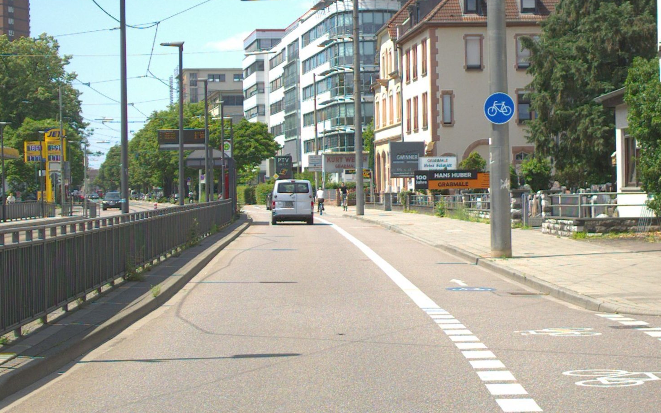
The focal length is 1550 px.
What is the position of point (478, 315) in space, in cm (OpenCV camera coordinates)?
(166, 123, 1749)

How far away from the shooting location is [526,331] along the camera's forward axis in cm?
1517

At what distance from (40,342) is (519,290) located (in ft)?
34.7

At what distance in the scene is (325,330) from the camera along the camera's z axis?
15547mm

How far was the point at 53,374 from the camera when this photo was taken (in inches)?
468

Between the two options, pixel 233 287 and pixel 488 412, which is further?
pixel 233 287

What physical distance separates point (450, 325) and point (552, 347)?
256 centimetres

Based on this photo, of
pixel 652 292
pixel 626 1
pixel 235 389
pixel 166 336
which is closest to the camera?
pixel 235 389

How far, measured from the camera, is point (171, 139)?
4905 centimetres

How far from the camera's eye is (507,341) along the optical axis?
14.3m

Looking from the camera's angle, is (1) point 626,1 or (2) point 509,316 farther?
(1) point 626,1

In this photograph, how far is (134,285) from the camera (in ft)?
68.6

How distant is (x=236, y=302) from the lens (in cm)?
2001

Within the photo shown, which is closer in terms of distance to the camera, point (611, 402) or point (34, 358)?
point (611, 402)

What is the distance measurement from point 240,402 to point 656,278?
13195 mm

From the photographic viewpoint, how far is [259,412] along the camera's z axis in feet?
32.7

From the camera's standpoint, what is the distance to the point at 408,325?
16.1m

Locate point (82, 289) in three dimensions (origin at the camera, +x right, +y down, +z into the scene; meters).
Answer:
(-2.69, 0.90, 16.76)

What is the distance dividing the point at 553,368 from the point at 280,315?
5.98 meters

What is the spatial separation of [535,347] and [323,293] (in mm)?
8558

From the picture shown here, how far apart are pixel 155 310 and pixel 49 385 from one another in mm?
5960

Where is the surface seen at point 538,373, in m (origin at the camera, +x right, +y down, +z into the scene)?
(1.57, 1.26, 11.72)

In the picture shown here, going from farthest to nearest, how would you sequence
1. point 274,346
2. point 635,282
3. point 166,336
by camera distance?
point 635,282, point 166,336, point 274,346
